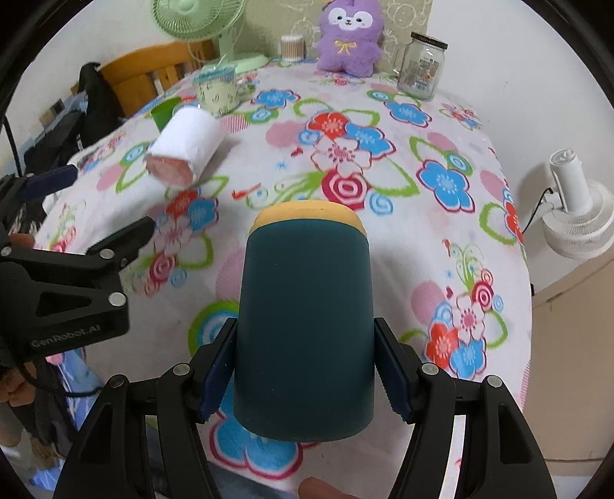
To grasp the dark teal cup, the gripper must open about 2.3 in.
